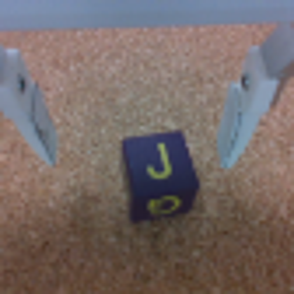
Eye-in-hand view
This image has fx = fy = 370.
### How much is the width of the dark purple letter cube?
3.2 cm

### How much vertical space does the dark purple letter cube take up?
3.5 cm

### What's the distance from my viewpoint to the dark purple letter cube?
18.5 cm

